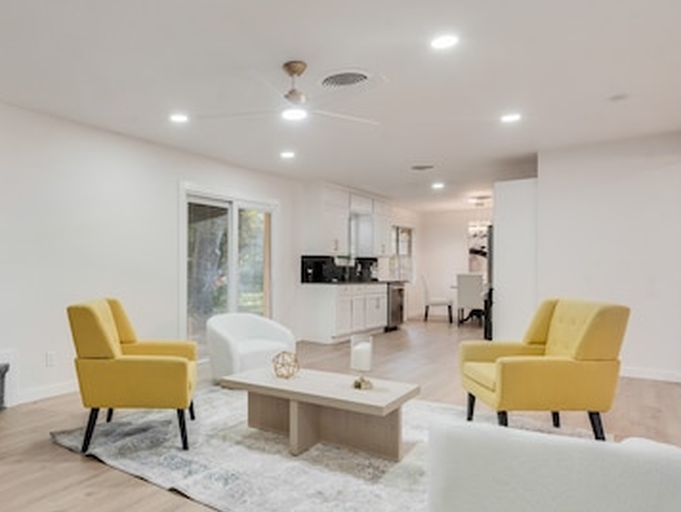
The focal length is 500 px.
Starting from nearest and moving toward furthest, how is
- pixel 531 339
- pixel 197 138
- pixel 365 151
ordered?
pixel 531 339
pixel 197 138
pixel 365 151

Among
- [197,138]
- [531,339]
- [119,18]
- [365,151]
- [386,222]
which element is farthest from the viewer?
[386,222]

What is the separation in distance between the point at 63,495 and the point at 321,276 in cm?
539

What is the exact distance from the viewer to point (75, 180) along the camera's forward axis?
13.4 ft

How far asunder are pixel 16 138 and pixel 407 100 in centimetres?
307

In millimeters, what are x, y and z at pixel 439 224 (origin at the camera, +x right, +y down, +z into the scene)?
(2125, -700, 12142)

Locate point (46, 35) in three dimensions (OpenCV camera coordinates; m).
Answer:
(-1.62, -1.22, 2.53)

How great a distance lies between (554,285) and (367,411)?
3865 mm

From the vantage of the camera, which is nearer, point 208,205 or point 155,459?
point 155,459

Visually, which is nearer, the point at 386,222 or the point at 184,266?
the point at 184,266

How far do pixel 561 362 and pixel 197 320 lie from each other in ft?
12.4

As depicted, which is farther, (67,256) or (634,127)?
(634,127)

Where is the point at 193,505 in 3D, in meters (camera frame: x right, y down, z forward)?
(-0.70, 1.18, 2.23)

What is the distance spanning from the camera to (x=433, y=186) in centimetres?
819

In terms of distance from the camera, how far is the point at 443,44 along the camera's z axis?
300 cm

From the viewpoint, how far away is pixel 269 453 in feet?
9.47

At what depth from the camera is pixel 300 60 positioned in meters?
3.03

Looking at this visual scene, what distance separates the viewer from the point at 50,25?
244 centimetres

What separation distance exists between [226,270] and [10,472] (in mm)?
3697

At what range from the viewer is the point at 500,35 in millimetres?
2951

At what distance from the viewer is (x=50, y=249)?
3.87 meters

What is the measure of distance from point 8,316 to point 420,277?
375 inches

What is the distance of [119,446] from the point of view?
2.81m
